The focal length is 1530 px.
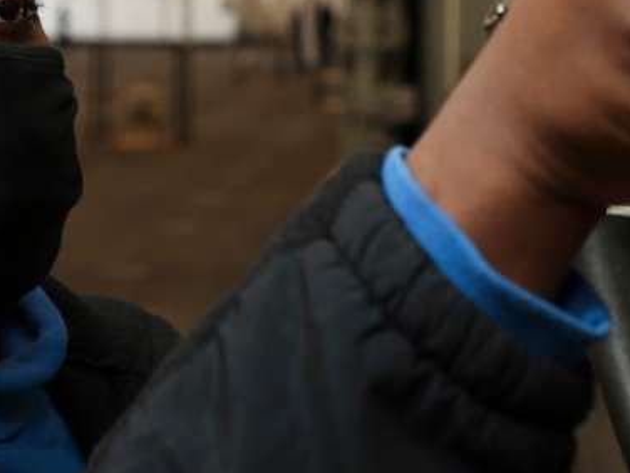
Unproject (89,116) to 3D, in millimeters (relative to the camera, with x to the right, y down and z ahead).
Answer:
(-2136, -1131, 14374)

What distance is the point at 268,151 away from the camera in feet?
40.1

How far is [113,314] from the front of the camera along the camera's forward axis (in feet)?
4.97

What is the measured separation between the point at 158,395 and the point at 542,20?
0.21m

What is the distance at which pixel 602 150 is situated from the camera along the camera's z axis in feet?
1.84

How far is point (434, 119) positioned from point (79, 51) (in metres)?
23.1

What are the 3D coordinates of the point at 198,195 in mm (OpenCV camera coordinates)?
(-731, -257, 9593)

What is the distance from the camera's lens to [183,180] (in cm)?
1029

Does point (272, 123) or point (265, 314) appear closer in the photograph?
point (265, 314)

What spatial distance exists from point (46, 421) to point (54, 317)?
0.10m

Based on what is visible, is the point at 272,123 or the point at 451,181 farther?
the point at 272,123

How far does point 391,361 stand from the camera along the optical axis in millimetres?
578

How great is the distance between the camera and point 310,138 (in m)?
13.5

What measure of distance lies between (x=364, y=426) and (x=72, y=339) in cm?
88

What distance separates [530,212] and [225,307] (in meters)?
0.13

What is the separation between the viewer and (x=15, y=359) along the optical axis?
1.27 m

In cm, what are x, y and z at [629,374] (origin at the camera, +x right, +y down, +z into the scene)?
(34, 15, 172)

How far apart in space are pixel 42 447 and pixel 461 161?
764mm

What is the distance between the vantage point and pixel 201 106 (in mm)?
16925

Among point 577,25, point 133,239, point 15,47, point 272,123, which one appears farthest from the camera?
point 272,123

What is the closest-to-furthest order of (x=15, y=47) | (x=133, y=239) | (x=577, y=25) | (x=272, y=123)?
1. (x=577, y=25)
2. (x=15, y=47)
3. (x=133, y=239)
4. (x=272, y=123)

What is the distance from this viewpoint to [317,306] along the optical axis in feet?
1.93

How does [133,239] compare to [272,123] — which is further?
[272,123]
